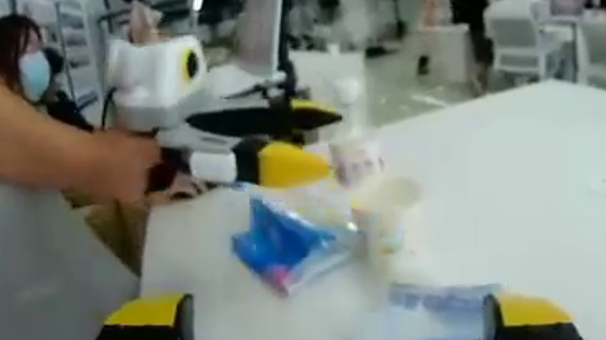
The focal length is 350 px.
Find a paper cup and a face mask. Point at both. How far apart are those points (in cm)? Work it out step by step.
Paper cup: at (385, 200), depth ≈ 32.2 cm
Face mask: at (37, 86), depth ≈ 58.7 cm
Gap across the image ≈ 76.3 cm
Depth gap = 58.7 − 32.2 = 26.5 cm
Straight-line distance = √(gap across the image² + depth gap²) = √(76.3² + 26.5²) = 80.8 cm
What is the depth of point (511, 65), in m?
2.629
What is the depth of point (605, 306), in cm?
21.5
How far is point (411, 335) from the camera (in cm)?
24.4
